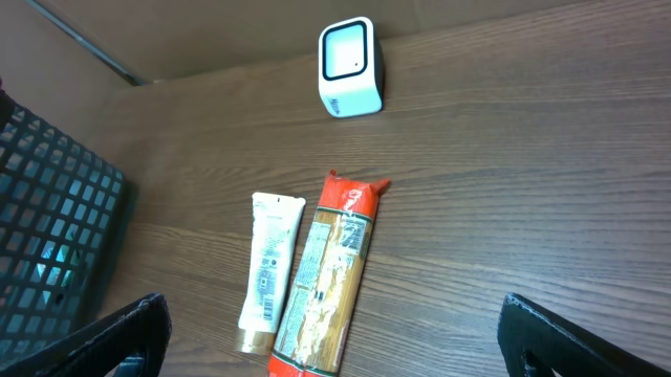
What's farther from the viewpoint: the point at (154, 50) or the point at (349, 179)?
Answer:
My answer is the point at (154, 50).
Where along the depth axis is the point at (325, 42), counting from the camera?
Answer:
51.8 centimeters from the camera.
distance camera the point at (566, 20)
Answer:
Looks like 45.5 centimeters.
